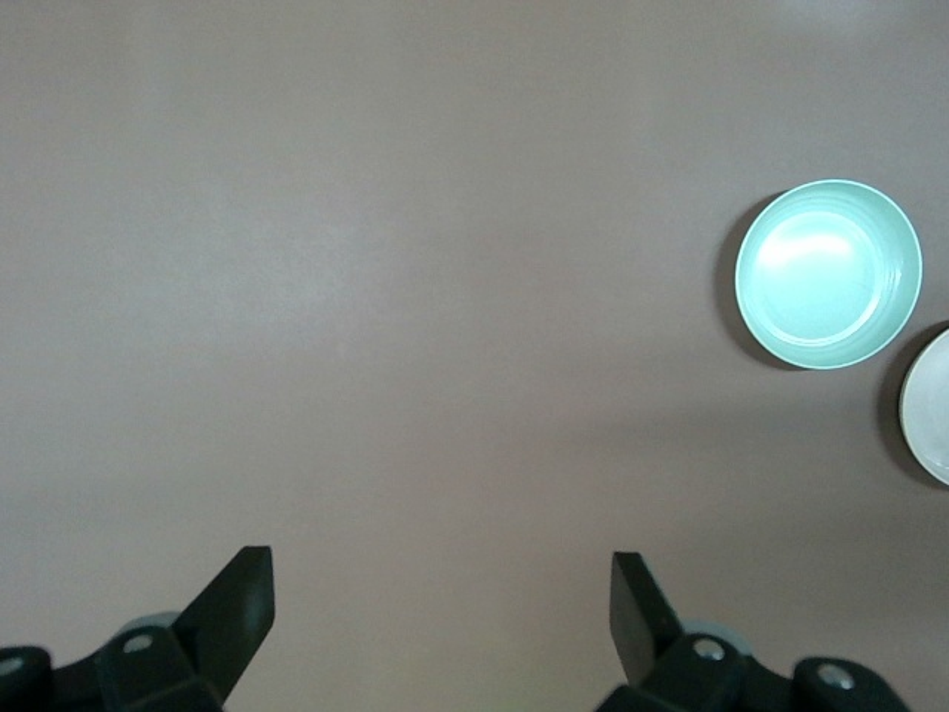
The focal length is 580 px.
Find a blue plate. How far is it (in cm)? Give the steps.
Location: (828, 273)
Edge pixels: (828, 180), (828, 368)
Size in pixels = 368 - 180 = 188 px
Real size ≈ 19.9 cm
Distance from the camera = focal length · real size / size in pixels = 580 · 19.9 / 188 = 61.4 cm
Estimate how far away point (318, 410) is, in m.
0.643
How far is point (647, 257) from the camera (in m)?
0.626
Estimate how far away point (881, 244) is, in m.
0.613
